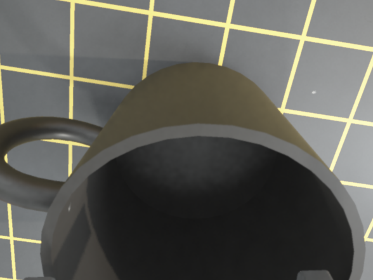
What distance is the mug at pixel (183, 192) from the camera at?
17.1 centimeters

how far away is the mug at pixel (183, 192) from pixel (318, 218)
7.7 centimeters

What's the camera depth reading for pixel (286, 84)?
15.1 centimeters

